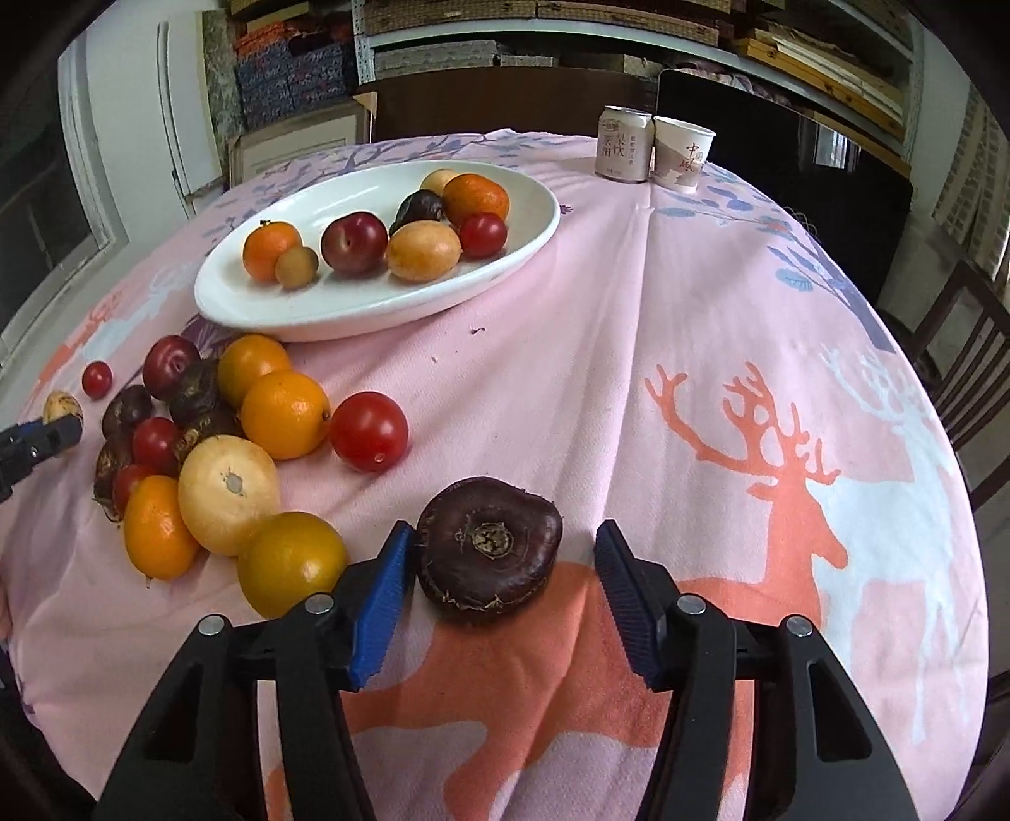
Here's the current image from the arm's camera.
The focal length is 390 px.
<question>Would sliding the wrinkled dark fruit seen at (197, 395) leftward in the image start closing the horizontal gap to the dark purple-brown fruit seen at (489, 540)?</question>
<answer>no</answer>
<question>Someone behind the camera has a finger on the wrinkled dark fruit seen at (197, 395). Should I tell them to slide it left or right to reach the dark purple-brown fruit seen at (489, 540)?</question>
<answer>right</answer>
<question>Which would a vertical shutter slit moving right-to-left across the frame expose first, the paper cup or the yellow fruit seen at (296, 557)?</question>
<answer>the paper cup</answer>
<question>In the camera view, does sliding the yellow fruit seen at (296, 557) away from the paper cup mean moving it right or left?</question>
<answer>left</answer>
